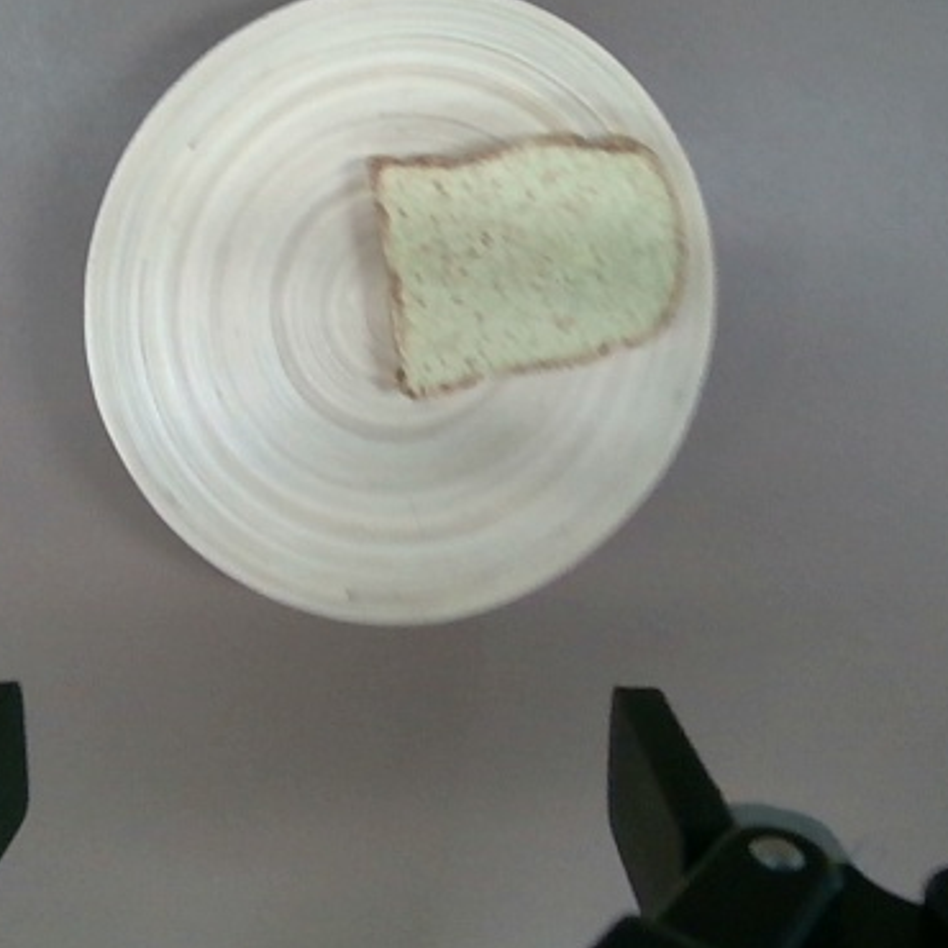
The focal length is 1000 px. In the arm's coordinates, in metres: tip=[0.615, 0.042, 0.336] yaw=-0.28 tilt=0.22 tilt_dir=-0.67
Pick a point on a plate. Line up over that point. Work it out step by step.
Plate: at (357, 500)
Where the gripper would land: (221, 389)
Gap right in the picture ≈ 0.065 m
Gap up in the picture ≈ -0.061 m
Picture right, in the arm's axes = (cos(yaw), sin(yaw)) = (cos(-0.28), sin(-0.28)) = (0.961, -0.276)
Picture up, in the arm's axes = (-sin(yaw), cos(yaw)) = (0.276, 0.961)
Move = gap right * picture right + gap up * picture up = 0.065 * (0.961, -0.276) + (-0.061) * (0.276, 0.961) = (0.046, -0.077) m
Goal = tip + move = (0.615, 0.042) + (0.046, -0.077) = (0.661, -0.035) m
Length of the move = sqrt(0.046^2 + (-0.077)^2) = 0.090 m
Lined up before the move (within 0.02 m)? 0.090 >= 0.02, so no
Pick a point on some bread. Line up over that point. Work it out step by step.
Bread: at (534, 254)
Where the gripper would land: (221, 389)
Gap right in the picture ≈ 0.150 m
Gap up in the picture ≈ 0.061 m
Picture right, in the arm's axes = (cos(yaw), sin(yaw)) = (cos(-0.28), sin(-0.28)) = (0.961, -0.276)
Picture up, in the arm's axes = (-sin(yaw), cos(yaw)) = (0.276, 0.961)
Move = gap right * picture right + gap up * picture up = 0.150 * (0.961, -0.276) + 0.061 * (0.276, 0.961) = (0.161, 0.017) m
Goal = tip + move = (0.615, 0.042) + (0.161, 0.017) = (0.776, 0.059) m
Length of the move = sqrt(0.161^2 + 0.017^2) = 0.162 m
Lined up before the move (within 0.02 m)? 0.162 >= 0.02, so no
